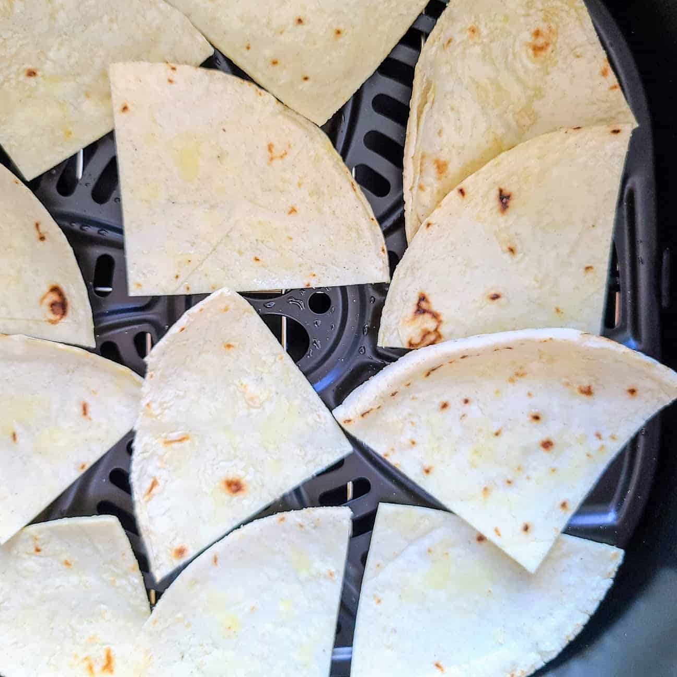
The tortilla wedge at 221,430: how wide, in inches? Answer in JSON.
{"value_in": 2.5}
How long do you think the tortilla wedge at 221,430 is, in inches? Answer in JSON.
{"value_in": 3.6}
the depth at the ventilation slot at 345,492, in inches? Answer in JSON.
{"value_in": 13.6}
